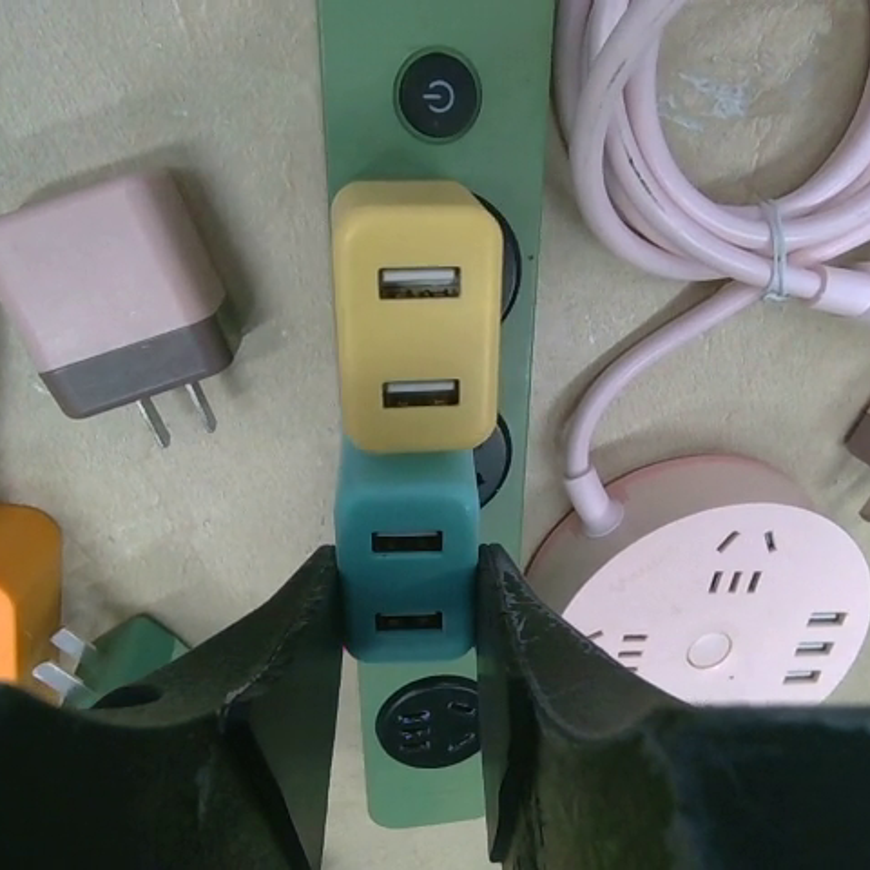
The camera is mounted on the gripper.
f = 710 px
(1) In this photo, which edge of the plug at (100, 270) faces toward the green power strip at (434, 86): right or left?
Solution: right
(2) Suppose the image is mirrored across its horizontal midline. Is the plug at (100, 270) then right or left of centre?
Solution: left
